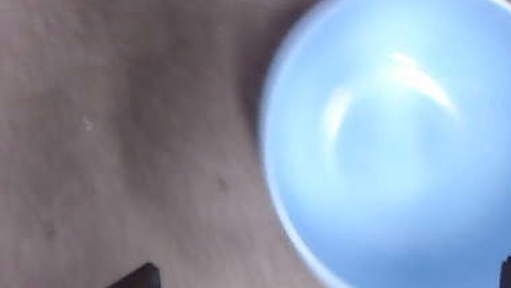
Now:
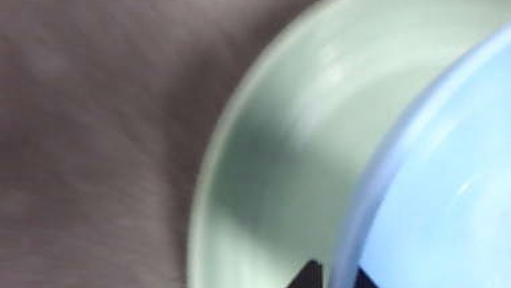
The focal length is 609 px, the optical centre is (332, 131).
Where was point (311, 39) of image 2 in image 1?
out of view
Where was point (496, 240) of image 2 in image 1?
out of view
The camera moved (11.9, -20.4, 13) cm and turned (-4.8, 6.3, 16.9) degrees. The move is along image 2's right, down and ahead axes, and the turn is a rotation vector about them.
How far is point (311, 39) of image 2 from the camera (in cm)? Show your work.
Same point in image 1: out of view, so can't triangulate
Depth ≈ 20.2 cm
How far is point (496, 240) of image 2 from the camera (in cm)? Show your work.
Same point in image 1: out of view, so can't triangulate
Depth ≈ 15.5 cm
